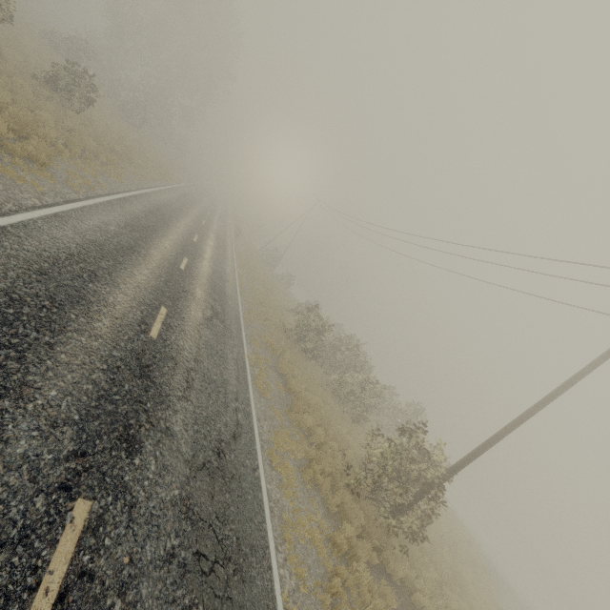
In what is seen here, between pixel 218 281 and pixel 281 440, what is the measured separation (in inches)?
362

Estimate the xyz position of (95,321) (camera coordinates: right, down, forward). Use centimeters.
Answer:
(-420, 33, 612)

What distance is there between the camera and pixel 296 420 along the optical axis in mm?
11297

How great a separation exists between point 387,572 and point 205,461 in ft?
25.4

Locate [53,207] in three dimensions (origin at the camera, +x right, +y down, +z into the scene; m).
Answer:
(-6.76, -2.63, 8.21)

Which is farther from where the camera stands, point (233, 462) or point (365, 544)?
point (365, 544)

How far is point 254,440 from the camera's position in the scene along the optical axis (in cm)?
793

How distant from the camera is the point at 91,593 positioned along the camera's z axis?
3.13 meters

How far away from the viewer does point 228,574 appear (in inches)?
180

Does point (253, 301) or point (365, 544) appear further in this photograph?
point (253, 301)

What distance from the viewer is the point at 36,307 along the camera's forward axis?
523 centimetres

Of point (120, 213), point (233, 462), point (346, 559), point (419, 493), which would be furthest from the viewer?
point (120, 213)

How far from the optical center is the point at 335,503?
8.85 m

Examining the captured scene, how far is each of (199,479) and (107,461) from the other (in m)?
1.71

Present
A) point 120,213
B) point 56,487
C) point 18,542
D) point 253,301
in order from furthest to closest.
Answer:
point 253,301, point 120,213, point 56,487, point 18,542

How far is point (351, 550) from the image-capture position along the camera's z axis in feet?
26.8

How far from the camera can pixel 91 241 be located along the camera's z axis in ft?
27.3

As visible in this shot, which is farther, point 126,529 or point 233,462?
point 233,462

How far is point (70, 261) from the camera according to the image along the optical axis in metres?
6.93

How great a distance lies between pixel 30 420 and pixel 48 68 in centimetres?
2549

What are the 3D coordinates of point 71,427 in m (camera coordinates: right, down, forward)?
(-3.21, 1.69, 4.20)
